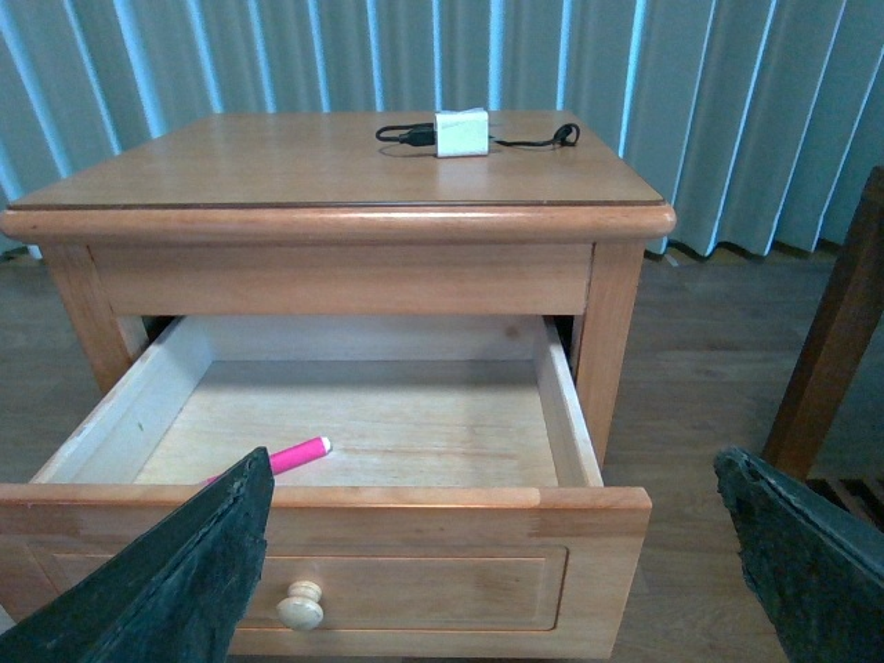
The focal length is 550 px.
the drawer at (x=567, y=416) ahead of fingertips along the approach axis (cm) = 22.6
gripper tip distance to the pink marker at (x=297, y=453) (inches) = 14.3
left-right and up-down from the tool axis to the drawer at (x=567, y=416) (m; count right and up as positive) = (0.077, -0.167)
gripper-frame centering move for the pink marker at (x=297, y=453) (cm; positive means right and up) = (-12.4, -22.7)
